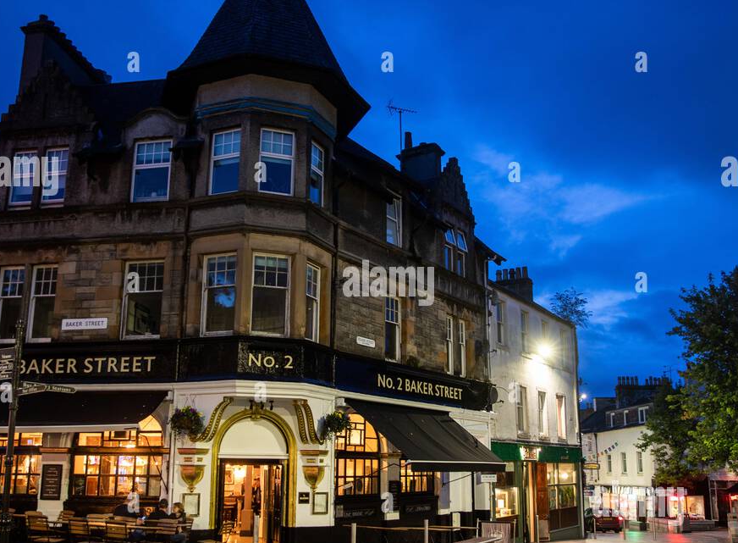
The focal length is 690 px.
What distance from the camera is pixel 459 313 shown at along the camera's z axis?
2633 cm

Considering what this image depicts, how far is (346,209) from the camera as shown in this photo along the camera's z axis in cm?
2129

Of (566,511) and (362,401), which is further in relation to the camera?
(566,511)

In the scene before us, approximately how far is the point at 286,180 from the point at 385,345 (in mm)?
6300

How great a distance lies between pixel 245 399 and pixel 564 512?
69.1 feet

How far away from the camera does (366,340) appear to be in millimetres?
20897

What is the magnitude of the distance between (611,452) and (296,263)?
180 feet

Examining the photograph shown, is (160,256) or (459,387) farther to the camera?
(459,387)

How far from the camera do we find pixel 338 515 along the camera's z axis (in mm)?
18552

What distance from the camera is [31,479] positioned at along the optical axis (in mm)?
18416

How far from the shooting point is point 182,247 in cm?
1878

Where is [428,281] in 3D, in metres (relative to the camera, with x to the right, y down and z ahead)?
(2.13, 0.38, 24.51)

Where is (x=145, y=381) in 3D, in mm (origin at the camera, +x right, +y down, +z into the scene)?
(-5811, 2871, 17931)

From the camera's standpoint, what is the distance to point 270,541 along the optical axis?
18.3m

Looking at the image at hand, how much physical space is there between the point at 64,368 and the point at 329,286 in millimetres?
7415

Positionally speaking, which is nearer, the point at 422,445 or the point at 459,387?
the point at 422,445

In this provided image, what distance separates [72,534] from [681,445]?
40869 mm

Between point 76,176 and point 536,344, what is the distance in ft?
68.6

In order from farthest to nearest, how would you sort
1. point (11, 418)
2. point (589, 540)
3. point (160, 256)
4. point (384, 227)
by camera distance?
point (589, 540) > point (384, 227) > point (160, 256) > point (11, 418)

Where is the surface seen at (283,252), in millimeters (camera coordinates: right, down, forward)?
(-2246, -476, 18440)

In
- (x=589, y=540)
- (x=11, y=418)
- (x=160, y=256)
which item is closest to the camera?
(x=11, y=418)

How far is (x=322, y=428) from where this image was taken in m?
18.1

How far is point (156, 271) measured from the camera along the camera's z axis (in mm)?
19101
